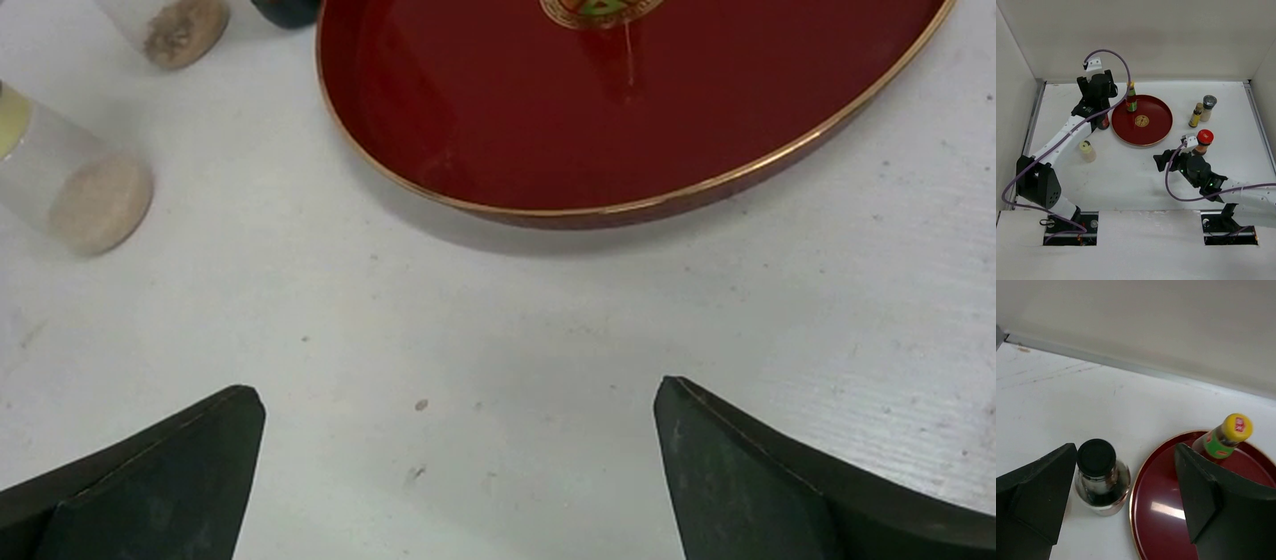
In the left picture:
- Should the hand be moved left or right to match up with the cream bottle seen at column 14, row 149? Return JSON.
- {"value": "left"}
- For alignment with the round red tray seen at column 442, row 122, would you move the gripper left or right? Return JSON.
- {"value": "left"}
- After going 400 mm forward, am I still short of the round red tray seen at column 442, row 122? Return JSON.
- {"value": false}
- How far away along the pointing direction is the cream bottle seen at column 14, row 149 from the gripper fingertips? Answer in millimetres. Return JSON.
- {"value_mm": 194}
